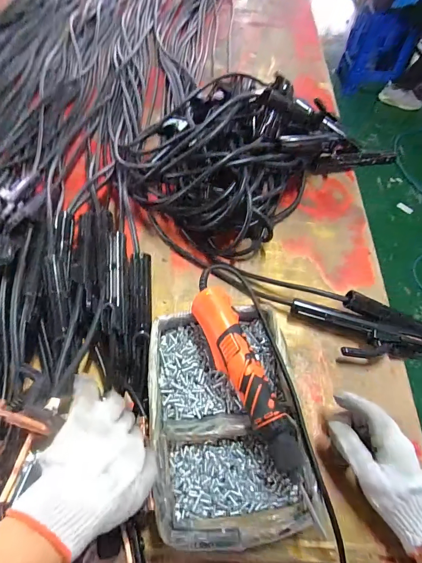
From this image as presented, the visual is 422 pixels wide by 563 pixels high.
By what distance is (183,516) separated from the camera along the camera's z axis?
1.157ft

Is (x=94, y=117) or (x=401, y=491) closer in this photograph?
(x=401, y=491)

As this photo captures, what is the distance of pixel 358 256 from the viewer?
59.9cm

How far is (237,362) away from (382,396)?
0.24m

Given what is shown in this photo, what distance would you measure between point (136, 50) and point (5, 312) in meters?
0.93

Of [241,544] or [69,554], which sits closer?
[69,554]

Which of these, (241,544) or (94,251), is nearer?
(241,544)

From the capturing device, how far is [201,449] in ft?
1.27

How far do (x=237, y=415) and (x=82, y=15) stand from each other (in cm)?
136.0

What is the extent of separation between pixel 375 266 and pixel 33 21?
129.9 centimetres

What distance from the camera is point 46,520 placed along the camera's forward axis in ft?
0.80

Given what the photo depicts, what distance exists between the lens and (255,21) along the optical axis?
1.21 meters

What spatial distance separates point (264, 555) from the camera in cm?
37.7

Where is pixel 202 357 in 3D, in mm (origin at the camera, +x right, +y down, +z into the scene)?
(-11, 103, 453)

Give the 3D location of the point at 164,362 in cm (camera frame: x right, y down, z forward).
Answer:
(-6.2, 10.7, 44.5)

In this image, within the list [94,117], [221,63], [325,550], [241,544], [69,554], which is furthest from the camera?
[221,63]

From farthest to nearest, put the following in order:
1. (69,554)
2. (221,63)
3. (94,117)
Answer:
1. (221,63)
2. (94,117)
3. (69,554)

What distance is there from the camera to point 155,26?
1114 mm

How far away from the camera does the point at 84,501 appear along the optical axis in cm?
26.2

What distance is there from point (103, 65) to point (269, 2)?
0.84 m

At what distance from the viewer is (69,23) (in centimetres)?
109.7

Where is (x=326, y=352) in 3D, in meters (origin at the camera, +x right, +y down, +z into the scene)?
(0.172, 0.105, 0.500)

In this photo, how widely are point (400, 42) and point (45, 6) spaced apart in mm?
2069
